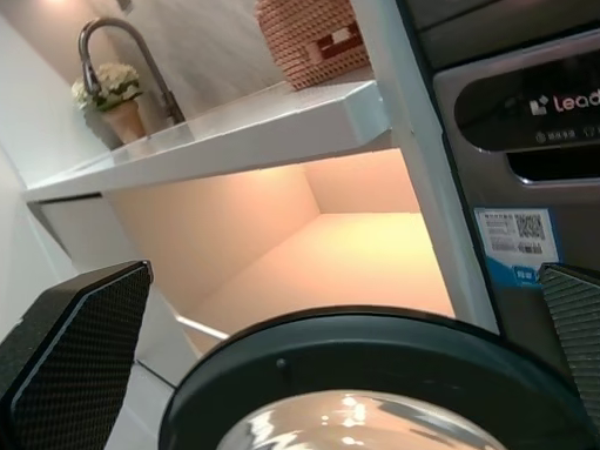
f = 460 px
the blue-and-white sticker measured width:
6 cm
